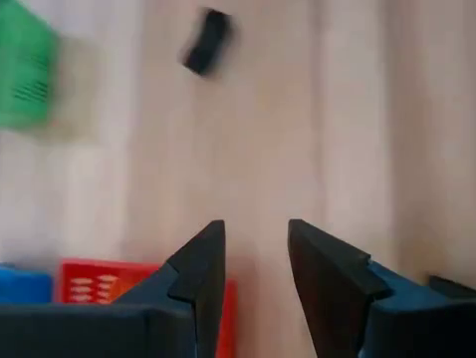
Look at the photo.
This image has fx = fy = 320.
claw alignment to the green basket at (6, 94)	Left 10.2 inches; up 1.0 inches.
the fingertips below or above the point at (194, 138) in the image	Below.
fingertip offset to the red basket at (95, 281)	Left 4.8 inches; down 4.7 inches; forward 5.2 inches.
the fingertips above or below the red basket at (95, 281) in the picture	Above.
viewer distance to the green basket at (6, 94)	14.3 inches.
